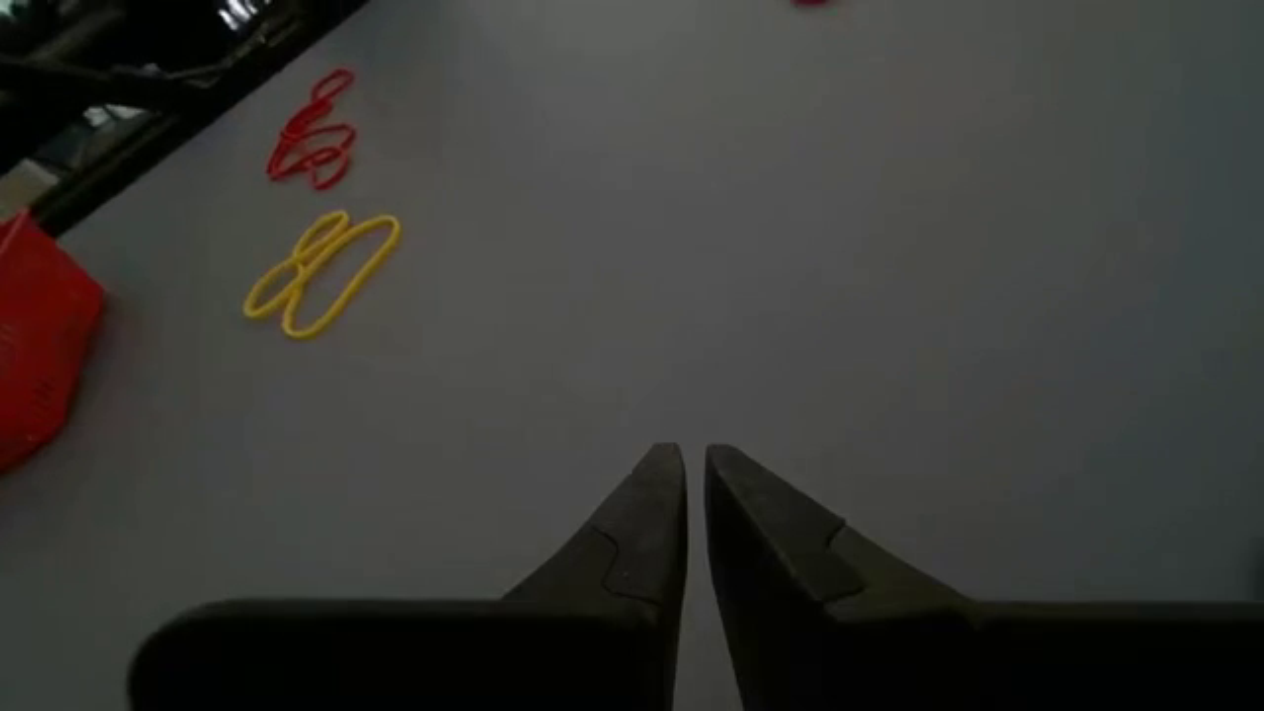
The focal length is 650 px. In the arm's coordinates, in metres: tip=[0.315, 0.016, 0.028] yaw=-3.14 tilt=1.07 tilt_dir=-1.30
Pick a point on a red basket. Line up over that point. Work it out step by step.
Red basket: pixel (50, 293)
Where the gripper would land: (769, 551)
Offset right in the picture ~ -0.361 m
Offset up in the picture ~ 0.184 m
Picture right, in the arm's axes = (cos(yaw), sin(yaw)) = (cos(-3.14), sin(-3.14)) = (-1.000, -0.002)
Picture up, in the arm's axes = (-sin(yaw), cos(yaw)) = (0.002, -1.000)
Move = offset right * picture right + offset up * picture up = -0.361 * (-1.000, -0.002) + 0.184 * (0.002, -1.000) = (0.361, -0.183) m
Goal = tip + move = (0.315, 0.016) + (0.361, -0.183) = (0.676, -0.167) m
Distance to move = sqrt(0.361**2 + (-0.183)**2) = 0.405 m
Lined up to begin with (within 0.02 m)? 0.405 >= 0.02, so no
